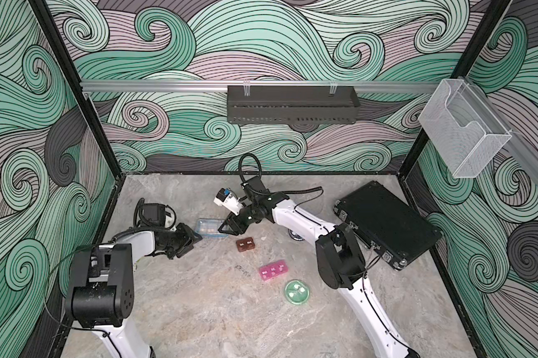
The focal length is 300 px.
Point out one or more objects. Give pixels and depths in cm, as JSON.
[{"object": "dark red pillbox", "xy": [245, 244], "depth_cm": 99.3}, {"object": "pink pillbox", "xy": [267, 271], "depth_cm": 94.0}, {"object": "green round pillbox", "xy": [296, 292], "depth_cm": 89.8}, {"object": "black flat case", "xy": [397, 233], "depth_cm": 99.7}]
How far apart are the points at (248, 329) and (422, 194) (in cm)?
83.4
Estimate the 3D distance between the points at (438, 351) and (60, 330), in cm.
107.3
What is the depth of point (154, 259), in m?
0.990
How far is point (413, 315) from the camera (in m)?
0.871
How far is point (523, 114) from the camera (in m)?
0.742
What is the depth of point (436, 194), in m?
1.076
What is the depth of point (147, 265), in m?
0.975
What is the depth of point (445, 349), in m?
0.810
